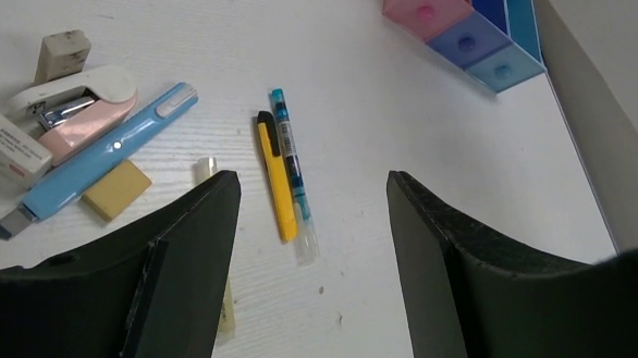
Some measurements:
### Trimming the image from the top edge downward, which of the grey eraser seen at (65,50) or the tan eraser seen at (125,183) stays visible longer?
The tan eraser.

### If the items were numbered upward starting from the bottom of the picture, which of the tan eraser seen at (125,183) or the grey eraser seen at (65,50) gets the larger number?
The grey eraser.

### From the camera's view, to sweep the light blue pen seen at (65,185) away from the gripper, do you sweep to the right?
No.

